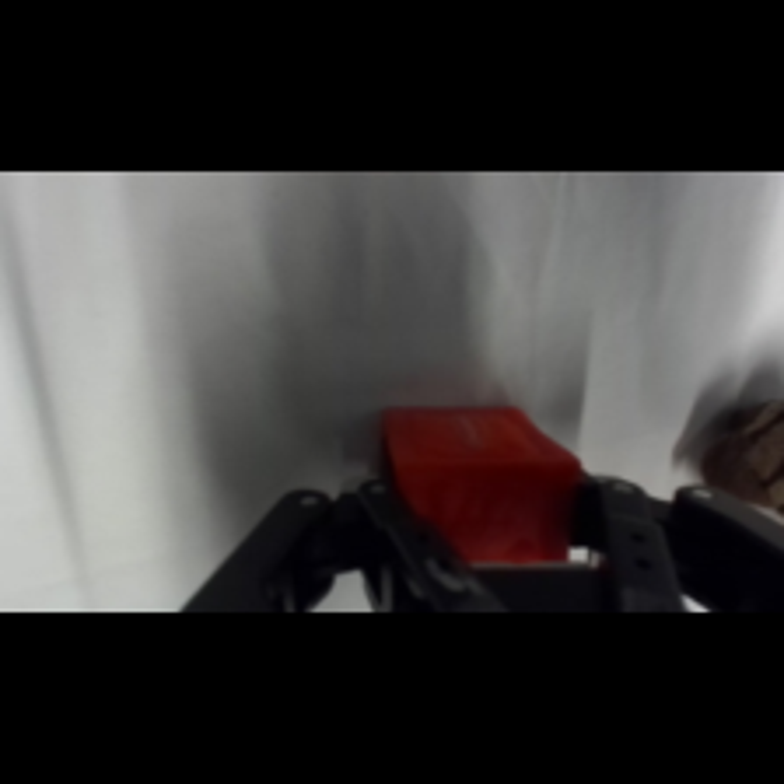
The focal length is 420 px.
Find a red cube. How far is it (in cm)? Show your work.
Location: (477, 481)
Edges: (397, 484), (575, 484)
Size in the image = 575 - 397 = 178 px
Physical size: about 5.1 cm
Distance = focal length * physical size / size in the image = 420 * 5.1 / 178 = 12.0 cm
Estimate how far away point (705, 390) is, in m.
0.17
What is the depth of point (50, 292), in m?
0.14
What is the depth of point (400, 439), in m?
0.13
